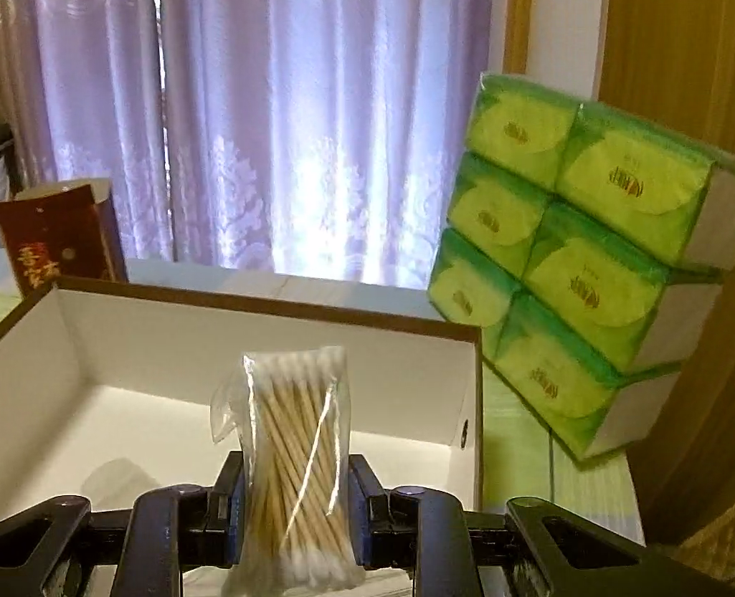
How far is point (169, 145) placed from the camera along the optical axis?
1.365m

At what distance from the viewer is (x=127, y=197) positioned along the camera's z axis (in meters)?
1.468

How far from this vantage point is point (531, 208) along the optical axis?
43.6cm

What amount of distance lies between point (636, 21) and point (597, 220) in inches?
9.30

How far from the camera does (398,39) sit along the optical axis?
1190 mm

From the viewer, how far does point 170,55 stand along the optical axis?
4.054 ft

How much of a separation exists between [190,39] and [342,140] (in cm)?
48.6

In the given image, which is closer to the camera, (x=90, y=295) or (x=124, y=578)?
(x=124, y=578)

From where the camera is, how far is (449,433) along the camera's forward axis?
404mm

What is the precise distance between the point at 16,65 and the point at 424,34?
1.139 meters

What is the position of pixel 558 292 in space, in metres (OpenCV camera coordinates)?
(0.154, -0.006, 0.413)

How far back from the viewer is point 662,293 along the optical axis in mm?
323

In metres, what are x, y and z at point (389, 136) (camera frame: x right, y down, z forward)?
(0.063, -0.412, 1.326)

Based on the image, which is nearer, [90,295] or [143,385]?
[90,295]

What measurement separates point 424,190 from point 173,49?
75.6cm

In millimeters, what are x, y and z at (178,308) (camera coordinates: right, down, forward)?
(-139, 6, 380)

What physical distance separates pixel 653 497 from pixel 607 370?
56.6cm

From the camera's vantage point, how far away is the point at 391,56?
1220mm

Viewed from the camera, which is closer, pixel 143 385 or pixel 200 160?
pixel 143 385

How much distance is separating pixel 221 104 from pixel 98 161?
434mm

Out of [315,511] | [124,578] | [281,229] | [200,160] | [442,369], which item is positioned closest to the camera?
[124,578]

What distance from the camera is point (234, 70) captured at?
1288 millimetres

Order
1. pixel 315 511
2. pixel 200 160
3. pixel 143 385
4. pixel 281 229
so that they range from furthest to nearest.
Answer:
1. pixel 281 229
2. pixel 200 160
3. pixel 143 385
4. pixel 315 511
